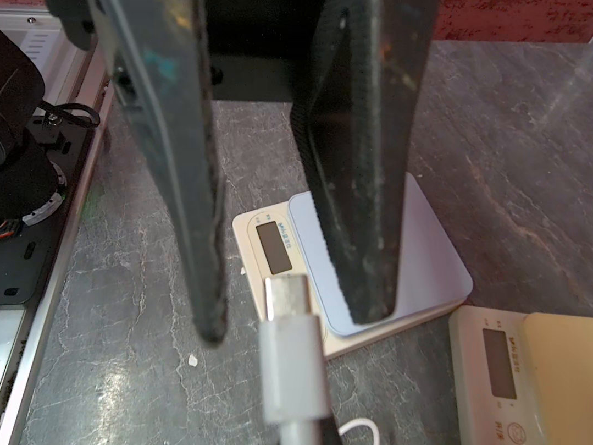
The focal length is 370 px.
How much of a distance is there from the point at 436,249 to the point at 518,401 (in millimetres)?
117

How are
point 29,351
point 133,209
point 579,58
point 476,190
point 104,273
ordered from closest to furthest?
point 29,351, point 104,273, point 133,209, point 476,190, point 579,58

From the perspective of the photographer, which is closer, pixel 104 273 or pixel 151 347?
pixel 151 347

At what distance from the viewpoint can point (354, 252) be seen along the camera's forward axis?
0.080m

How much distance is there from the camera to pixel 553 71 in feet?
1.685

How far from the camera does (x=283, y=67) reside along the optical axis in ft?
0.365

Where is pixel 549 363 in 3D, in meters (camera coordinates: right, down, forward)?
(0.183, 0.096, 0.266)

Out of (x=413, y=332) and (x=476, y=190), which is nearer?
(x=413, y=332)

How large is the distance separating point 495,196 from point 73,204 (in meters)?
0.422

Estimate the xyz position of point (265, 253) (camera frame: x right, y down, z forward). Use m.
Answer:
(-0.026, 0.025, 0.315)

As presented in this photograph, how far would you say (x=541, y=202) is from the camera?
1.270ft

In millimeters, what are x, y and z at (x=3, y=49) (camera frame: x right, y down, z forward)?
(-197, -108, 250)

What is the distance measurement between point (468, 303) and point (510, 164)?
0.593 feet

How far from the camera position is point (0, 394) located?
0.874 feet

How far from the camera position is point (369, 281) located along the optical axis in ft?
0.239

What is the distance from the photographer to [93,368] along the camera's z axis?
10.94 inches

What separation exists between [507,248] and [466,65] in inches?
10.76

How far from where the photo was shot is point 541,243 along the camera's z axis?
360 mm

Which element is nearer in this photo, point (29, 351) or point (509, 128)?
point (29, 351)

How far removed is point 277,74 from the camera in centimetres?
11.4

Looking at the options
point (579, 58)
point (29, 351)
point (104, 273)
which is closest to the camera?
point (29, 351)

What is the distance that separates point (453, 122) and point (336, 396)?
32.8cm

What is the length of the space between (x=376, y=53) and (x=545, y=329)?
0.292m
